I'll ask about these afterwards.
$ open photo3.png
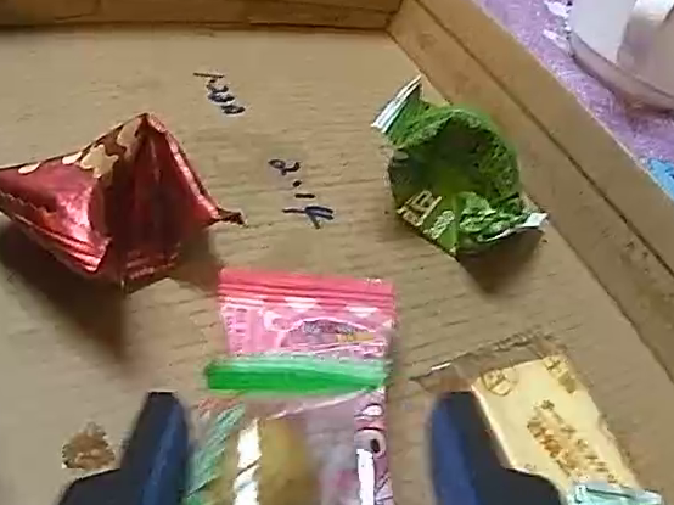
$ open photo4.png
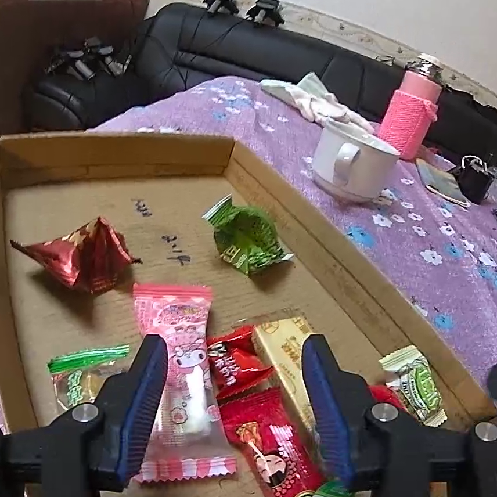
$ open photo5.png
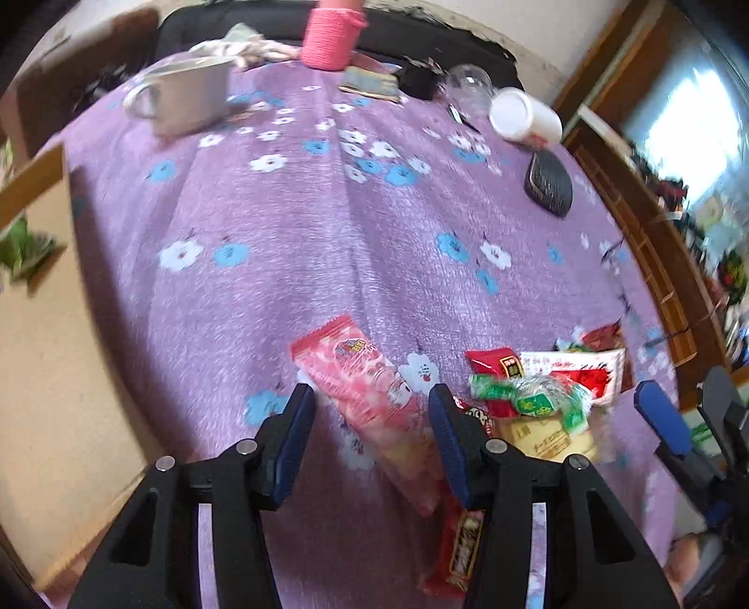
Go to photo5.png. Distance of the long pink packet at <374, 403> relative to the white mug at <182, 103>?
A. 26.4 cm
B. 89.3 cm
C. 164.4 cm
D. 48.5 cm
A
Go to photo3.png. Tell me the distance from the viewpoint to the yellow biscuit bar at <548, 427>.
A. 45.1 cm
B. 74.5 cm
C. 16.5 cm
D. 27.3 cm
C
